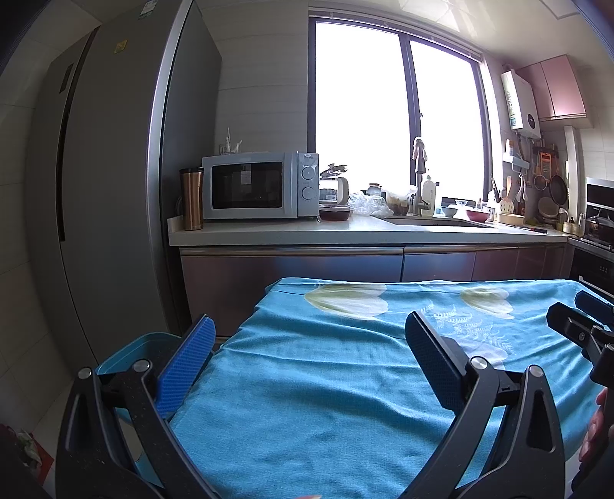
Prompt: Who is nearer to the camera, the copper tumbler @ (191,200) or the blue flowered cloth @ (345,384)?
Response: The blue flowered cloth.

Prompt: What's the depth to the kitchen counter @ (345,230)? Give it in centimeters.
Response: 70.3 cm.

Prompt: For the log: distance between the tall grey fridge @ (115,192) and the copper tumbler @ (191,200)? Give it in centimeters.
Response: 25.9 cm.

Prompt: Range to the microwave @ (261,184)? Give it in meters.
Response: 0.826 m.

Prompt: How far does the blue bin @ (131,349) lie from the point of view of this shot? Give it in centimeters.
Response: 31.1 cm.

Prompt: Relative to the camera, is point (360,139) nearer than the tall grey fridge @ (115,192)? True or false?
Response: False.

